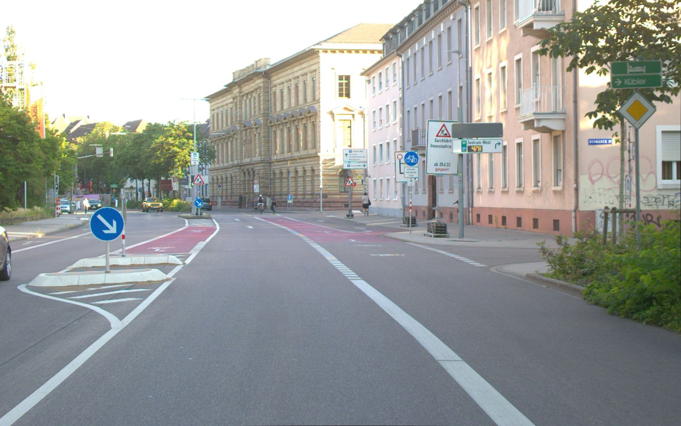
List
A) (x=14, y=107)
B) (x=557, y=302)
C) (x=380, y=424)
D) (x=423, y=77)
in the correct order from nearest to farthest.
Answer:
1. (x=380, y=424)
2. (x=557, y=302)
3. (x=14, y=107)
4. (x=423, y=77)

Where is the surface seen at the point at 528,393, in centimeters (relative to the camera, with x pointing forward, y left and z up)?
(962, -151, -145)

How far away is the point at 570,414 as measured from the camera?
8.68 meters

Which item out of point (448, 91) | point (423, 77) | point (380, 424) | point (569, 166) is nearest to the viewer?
point (380, 424)

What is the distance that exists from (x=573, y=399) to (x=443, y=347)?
10.6ft

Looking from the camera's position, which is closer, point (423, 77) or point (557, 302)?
point (557, 302)

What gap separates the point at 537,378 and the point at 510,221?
4311 cm

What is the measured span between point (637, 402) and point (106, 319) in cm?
770

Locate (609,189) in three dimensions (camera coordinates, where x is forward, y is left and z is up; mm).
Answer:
(40792, -9115, 643)

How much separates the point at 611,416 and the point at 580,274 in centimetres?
1360

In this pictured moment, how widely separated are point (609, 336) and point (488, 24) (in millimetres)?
45875

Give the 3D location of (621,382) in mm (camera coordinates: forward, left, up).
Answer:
(10337, -2407, -1469)

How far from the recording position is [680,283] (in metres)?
14.6

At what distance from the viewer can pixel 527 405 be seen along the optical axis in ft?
29.3

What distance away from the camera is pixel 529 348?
41.4 feet

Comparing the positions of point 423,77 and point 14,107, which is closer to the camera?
point 14,107

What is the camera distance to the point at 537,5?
1721 inches

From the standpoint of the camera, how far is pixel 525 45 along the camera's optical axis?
1973 inches

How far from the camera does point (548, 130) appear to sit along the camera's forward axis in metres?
44.4

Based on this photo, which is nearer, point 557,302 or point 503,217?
point 557,302

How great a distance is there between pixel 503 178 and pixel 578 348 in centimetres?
4326

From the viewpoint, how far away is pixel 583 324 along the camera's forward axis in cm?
1506

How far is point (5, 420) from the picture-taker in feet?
27.2
